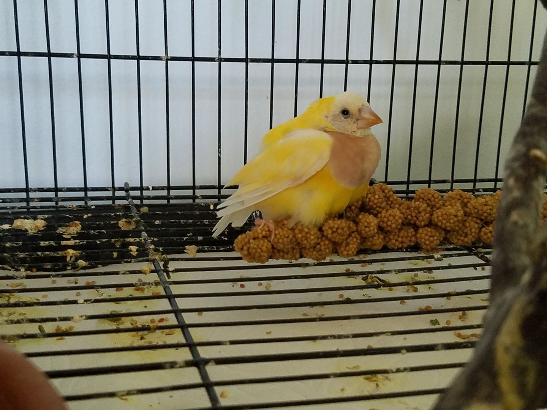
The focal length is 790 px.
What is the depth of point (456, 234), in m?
0.421
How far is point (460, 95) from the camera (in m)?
0.571
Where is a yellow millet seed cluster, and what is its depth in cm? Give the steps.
Location: (380, 227)
Opposite edges: (234, 247), (544, 203)
Size in pixels = sqrt((544 - 234)**2 + (247 - 203)**2) = 313 px
True size ~ 16.5 cm
Depth = focal length * true size / size in pixels = 790 * 16.5 / 313 = 41.6 cm
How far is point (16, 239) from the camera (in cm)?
44.6
